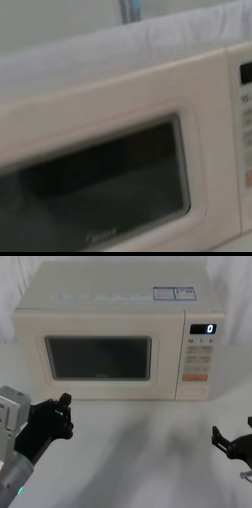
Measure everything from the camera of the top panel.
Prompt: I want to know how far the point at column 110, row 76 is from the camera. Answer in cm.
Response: 32.9

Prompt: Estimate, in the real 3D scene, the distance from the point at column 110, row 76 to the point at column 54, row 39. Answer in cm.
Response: 61.6

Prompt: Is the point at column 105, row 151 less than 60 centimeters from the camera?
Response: Yes.

